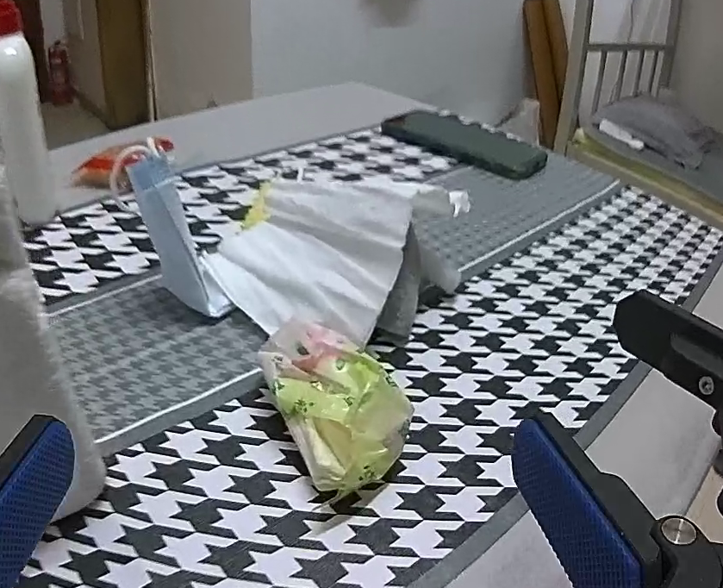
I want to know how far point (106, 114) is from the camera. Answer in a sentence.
Point (106, 114) appears at a camera distance of 2.634 m.

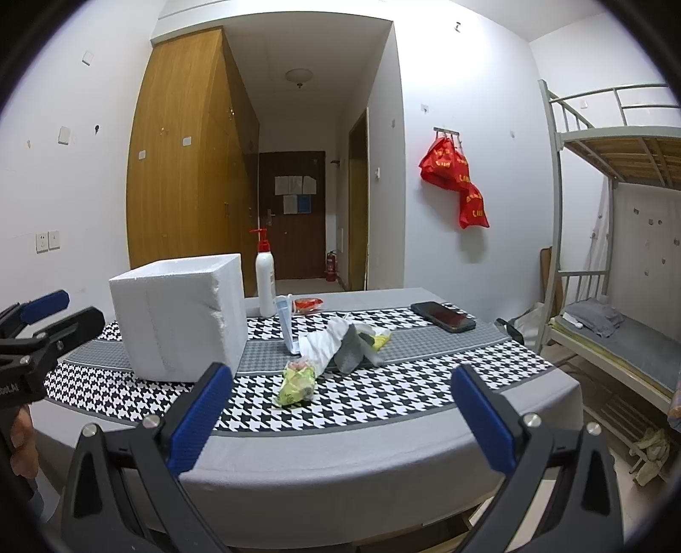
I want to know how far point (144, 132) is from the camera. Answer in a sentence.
Point (144, 132) appears at a camera distance of 1.140 m.

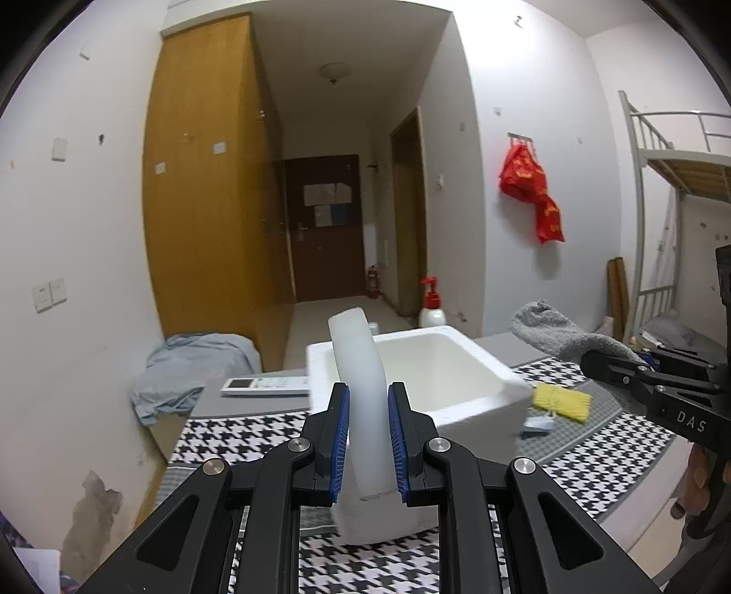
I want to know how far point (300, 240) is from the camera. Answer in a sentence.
Point (300, 240) appears at a camera distance of 3.713 m.

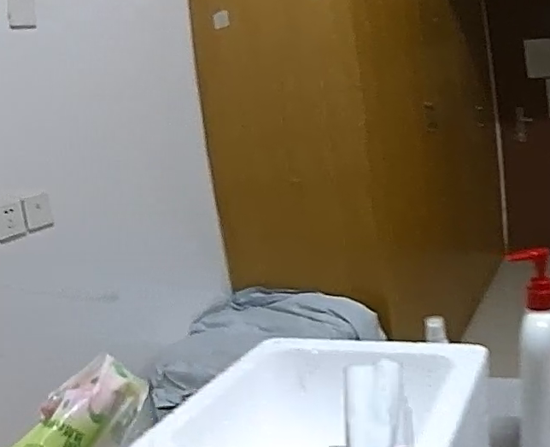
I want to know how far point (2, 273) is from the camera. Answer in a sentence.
Point (2, 273) appears at a camera distance of 1.137 m.

